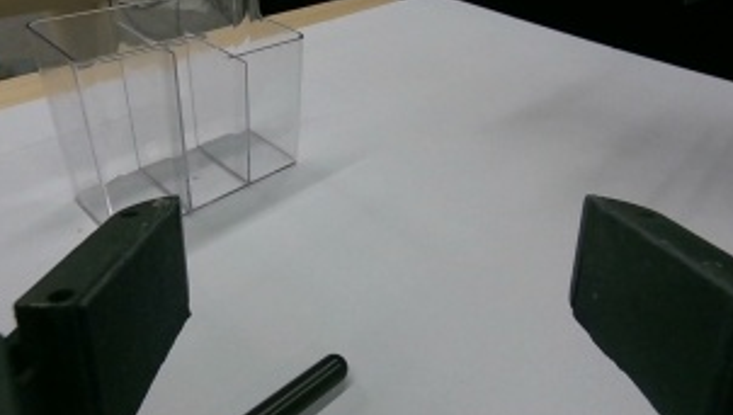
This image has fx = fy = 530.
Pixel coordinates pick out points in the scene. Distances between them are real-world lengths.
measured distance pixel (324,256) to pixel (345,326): 5 cm
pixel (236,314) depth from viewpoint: 24 cm
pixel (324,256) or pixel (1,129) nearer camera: Pixel (324,256)
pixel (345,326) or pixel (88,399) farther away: Pixel (345,326)
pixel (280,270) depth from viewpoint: 27 cm
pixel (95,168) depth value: 24 cm
